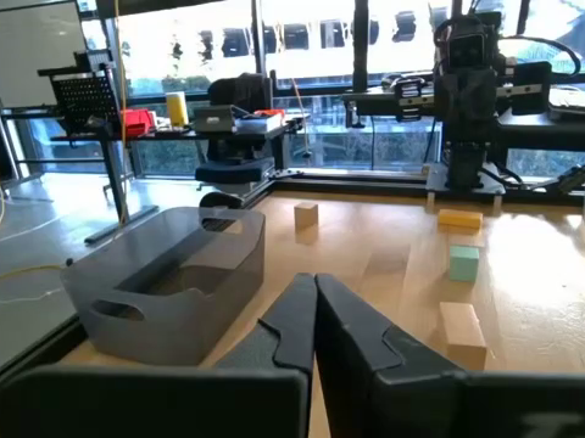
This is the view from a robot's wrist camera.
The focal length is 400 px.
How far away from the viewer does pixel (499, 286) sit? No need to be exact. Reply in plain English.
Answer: Maybe 0.44 metres.
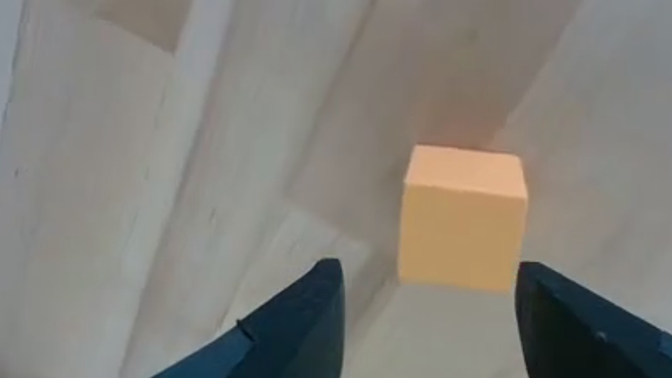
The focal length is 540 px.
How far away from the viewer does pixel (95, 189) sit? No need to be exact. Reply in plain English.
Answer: Maybe 0.19 metres.
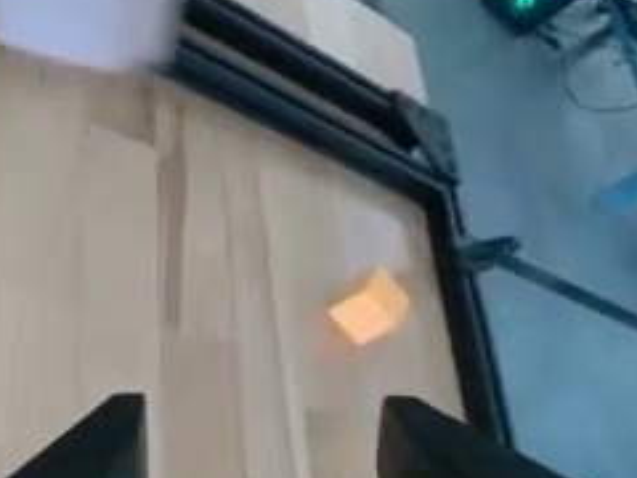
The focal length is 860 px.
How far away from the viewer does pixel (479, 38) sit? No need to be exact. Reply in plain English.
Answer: Maybe 3.06 metres.
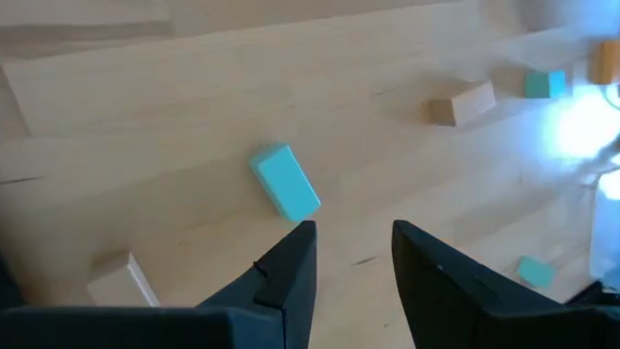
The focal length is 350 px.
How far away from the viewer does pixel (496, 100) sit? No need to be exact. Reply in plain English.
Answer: Maybe 0.40 metres.
